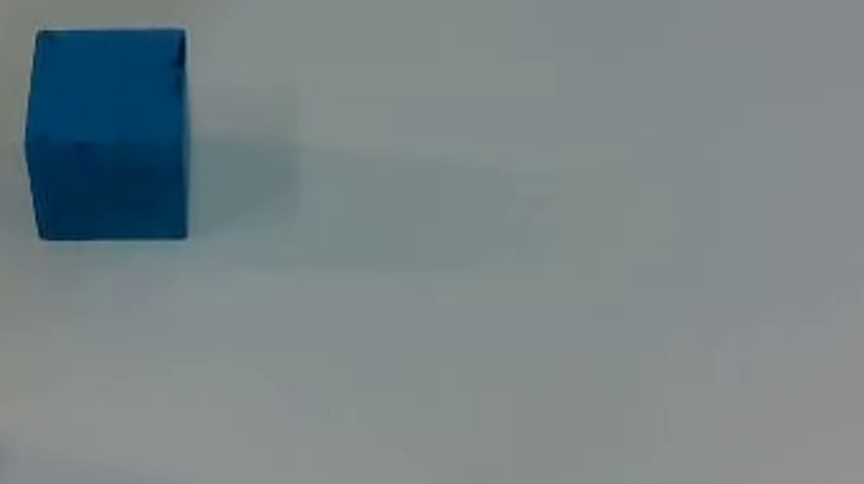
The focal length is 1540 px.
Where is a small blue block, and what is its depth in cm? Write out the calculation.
Pixel: (107, 120)
Edges: (106, 31), (106, 239)
Size in pixels = 239 − 31 = 208 px
Physical size ≈ 6.8 cm
Distance from the camera = focal length × physical size / size in pixels = 1540 × 6.8 / 208 = 50.3 cm
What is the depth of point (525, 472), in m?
0.450
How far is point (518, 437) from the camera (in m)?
0.458
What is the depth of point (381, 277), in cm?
49.8
